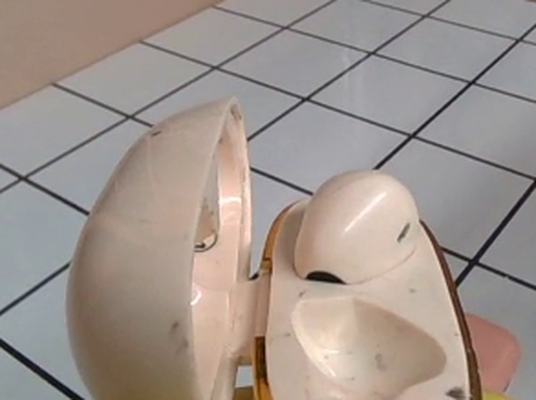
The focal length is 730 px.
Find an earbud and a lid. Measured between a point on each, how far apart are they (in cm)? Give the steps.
Earbud: pixel (359, 231), depth: about 8.5 cm
Lid: pixel (160, 291), depth: about 6.0 cm
Difference across the image: about 1.7 cm
Depth difference = 8.5 - 6.0 = 2.5 cm
Straight-line distance = sqrt(difference across the image^2 + depth difference^2) = sqrt(1.7^2 + 2.5^2) = 3.0 cm
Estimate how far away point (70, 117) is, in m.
0.575
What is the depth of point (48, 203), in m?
0.486
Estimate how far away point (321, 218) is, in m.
0.086
